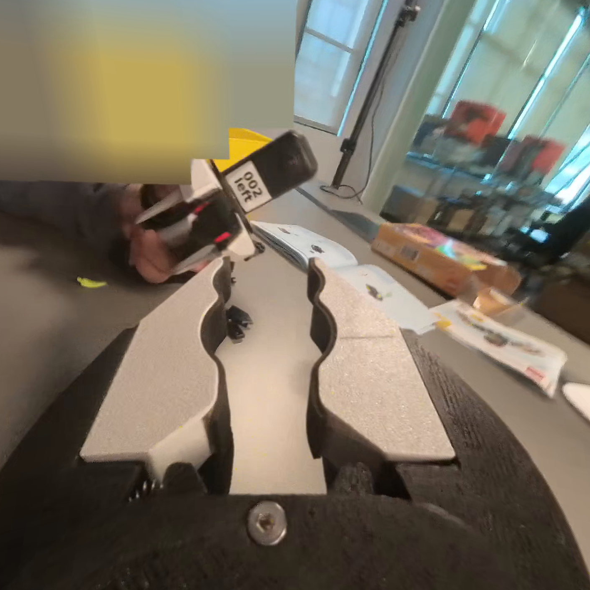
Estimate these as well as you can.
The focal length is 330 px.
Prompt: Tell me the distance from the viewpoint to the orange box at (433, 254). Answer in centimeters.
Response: 50.2 centimeters

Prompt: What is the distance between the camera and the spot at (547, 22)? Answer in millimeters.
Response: 4073 millimeters

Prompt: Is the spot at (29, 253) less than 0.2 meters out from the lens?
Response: nope

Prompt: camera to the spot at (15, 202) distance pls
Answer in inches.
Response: 11.2 inches

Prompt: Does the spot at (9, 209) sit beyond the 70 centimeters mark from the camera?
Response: nope

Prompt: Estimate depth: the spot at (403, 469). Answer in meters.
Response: 0.063 meters

